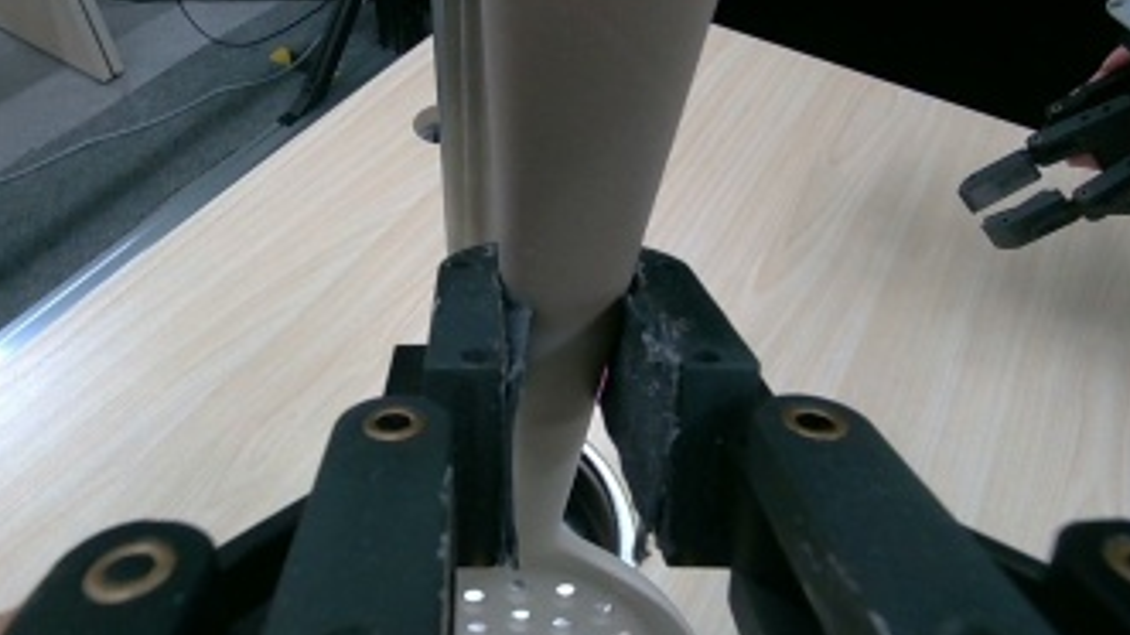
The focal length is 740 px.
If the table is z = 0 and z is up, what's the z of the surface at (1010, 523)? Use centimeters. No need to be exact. Measured up from the table, the surface at (1010, 523) is at 0 cm.
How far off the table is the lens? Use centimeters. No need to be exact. The camera is 36 cm above the table.
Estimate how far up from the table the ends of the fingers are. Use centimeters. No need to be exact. The fingertips are 27 cm off the table.
